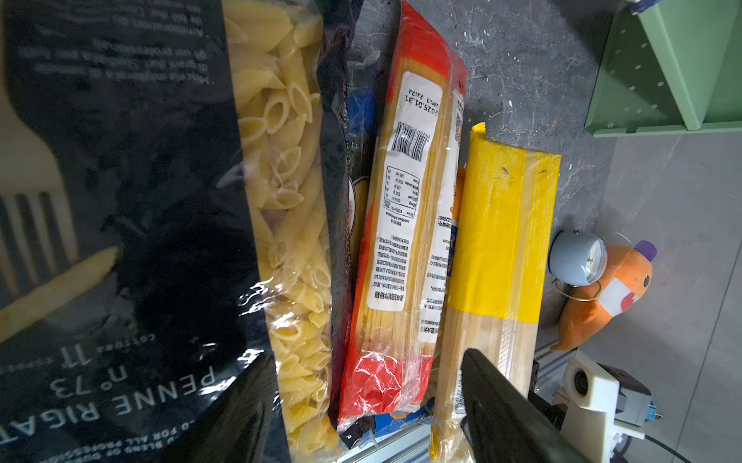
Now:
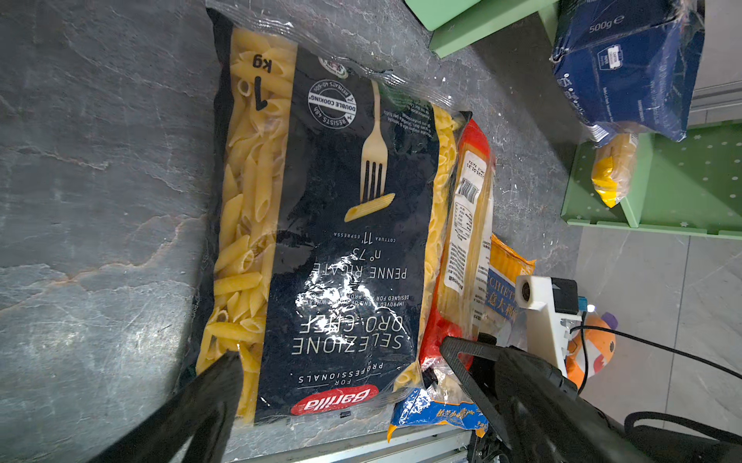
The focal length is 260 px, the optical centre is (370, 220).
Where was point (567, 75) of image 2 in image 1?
out of view
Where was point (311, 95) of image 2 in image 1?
out of view
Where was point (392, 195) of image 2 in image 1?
[110, 252]
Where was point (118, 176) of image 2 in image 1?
out of view
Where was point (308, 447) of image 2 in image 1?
out of view
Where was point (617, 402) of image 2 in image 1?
[649, 335]
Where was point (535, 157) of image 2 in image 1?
[543, 50]
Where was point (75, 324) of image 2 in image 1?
out of view
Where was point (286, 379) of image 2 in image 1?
out of view
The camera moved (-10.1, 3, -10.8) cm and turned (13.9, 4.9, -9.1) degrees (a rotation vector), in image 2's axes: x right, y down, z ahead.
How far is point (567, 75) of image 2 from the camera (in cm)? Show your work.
In image 1: out of view, so can't triangulate
Depth ~ 21.5 cm
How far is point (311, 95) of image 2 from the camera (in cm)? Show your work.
In image 1: out of view, so can't triangulate
Depth ~ 15.8 cm
